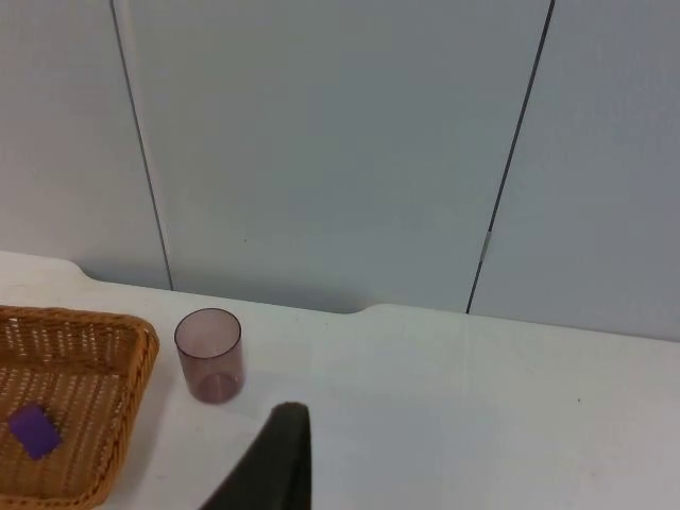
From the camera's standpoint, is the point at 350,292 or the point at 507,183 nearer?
the point at 507,183

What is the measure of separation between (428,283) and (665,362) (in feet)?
1.010

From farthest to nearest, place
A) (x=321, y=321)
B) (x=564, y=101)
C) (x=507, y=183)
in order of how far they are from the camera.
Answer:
(x=321, y=321), (x=507, y=183), (x=564, y=101)

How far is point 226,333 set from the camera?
69.4 cm

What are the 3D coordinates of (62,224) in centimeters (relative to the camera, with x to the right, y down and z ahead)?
(-35.6, -6.3, 84.1)

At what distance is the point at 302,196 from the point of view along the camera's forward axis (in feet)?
2.454

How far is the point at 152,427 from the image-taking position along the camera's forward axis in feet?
2.285

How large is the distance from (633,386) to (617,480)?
140 millimetres

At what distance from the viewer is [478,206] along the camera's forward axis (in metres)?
0.721

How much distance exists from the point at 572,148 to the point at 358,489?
404 millimetres

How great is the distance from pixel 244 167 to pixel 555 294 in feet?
1.336

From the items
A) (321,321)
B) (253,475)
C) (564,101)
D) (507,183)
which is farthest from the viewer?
(321,321)

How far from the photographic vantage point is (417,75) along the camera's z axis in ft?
2.028

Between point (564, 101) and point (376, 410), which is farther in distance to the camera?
point (376, 410)

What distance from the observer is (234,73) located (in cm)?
64.7

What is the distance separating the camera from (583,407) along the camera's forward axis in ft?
2.469

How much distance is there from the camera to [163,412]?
711 millimetres

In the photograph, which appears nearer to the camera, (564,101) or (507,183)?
(564,101)

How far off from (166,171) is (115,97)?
10.0 cm

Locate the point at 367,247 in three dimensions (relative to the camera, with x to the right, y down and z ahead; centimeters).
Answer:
(3.5, -3.3, 79.1)

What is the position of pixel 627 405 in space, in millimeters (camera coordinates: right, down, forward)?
(335, 153, 759)

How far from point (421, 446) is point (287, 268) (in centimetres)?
28.5

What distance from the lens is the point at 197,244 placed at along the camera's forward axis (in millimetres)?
834
